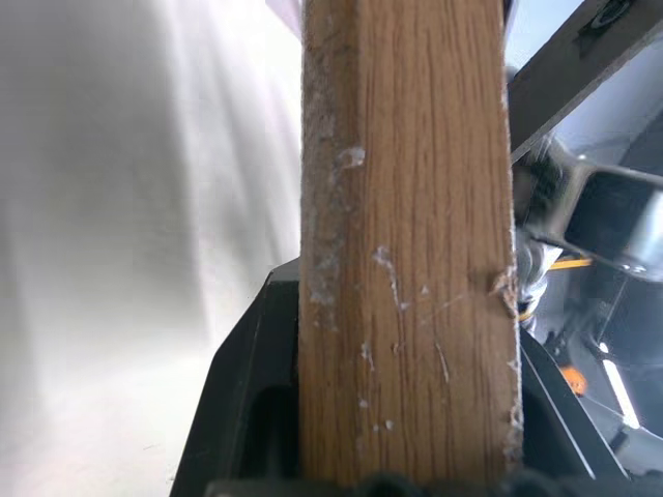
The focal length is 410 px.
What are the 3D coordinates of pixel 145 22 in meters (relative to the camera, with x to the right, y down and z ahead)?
(-0.097, -0.119, 0.210)

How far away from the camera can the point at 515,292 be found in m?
0.057

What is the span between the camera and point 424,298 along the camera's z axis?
0.183 feet

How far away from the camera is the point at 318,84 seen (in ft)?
0.195

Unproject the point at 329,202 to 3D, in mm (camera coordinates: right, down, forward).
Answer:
(0, -7, 57)

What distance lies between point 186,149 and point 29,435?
0.498ft

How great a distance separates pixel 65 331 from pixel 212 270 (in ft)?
0.300

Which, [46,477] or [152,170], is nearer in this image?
[46,477]

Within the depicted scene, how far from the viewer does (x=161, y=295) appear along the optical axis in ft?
0.574

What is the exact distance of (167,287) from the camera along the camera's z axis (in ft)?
0.589

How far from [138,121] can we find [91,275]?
0.267ft

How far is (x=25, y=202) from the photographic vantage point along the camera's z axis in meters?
0.127

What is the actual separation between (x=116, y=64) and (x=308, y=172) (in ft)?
0.558

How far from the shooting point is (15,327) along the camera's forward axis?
116mm

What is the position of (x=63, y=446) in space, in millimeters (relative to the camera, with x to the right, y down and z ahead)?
(-81, 59, 121)

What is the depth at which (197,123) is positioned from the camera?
0.779 feet

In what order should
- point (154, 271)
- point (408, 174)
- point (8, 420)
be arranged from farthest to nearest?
point (154, 271) → point (8, 420) → point (408, 174)

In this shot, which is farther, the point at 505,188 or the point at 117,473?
the point at 117,473

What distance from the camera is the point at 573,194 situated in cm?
17.9

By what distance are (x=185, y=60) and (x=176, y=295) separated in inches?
5.75

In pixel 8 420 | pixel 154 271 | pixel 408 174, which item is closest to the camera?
pixel 408 174
